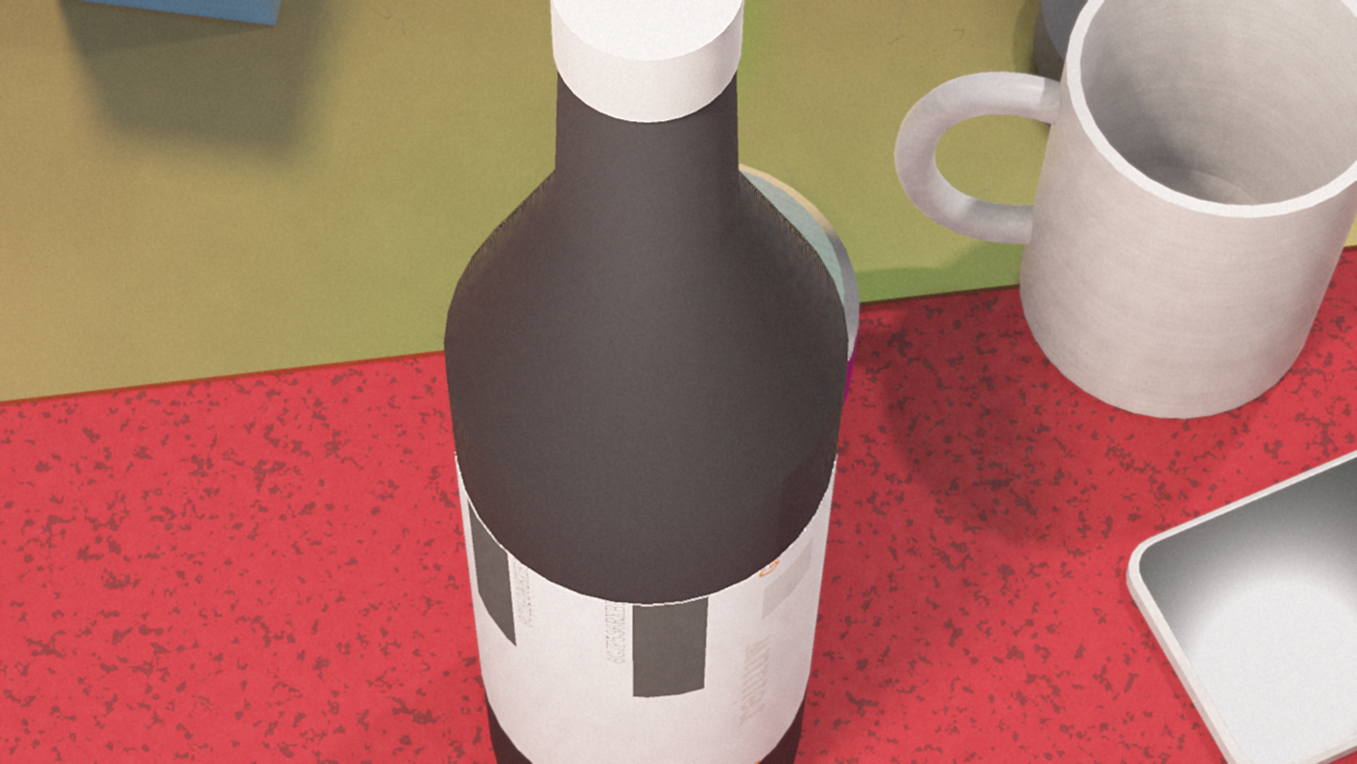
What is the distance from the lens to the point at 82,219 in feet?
2.580

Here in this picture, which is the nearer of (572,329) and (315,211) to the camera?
(572,329)

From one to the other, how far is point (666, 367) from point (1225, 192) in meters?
0.309

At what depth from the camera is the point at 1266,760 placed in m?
0.713

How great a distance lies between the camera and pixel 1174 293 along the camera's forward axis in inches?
27.90

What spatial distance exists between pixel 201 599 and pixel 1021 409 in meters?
0.212

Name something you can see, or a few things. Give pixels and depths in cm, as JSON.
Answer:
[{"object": "bottle", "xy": [646, 416], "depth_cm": 52.8}]

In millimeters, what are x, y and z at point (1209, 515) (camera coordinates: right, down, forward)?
(132, 33, 744)

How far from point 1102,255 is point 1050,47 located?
10.2 centimetres

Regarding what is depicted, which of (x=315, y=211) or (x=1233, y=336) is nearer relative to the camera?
(x=1233, y=336)

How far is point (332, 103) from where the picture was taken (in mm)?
804

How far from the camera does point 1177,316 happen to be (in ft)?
2.354

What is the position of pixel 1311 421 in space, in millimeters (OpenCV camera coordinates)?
(162, 10, 765)

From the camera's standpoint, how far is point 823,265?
22.29 inches

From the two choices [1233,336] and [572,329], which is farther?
[1233,336]

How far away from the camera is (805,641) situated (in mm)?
648

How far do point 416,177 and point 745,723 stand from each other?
0.693 feet

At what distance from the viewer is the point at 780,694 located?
652 millimetres
